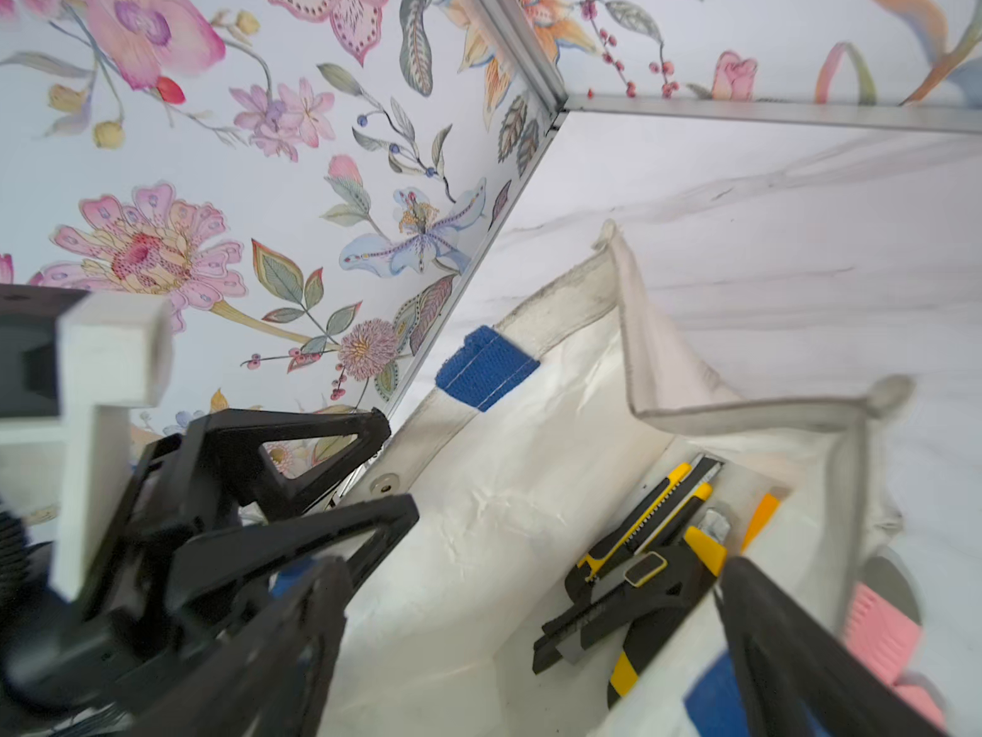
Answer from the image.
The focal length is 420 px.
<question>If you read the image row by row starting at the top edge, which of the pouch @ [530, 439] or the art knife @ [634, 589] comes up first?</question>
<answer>the pouch</answer>
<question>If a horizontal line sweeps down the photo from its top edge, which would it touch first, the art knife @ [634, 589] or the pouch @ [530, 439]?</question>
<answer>the pouch</answer>
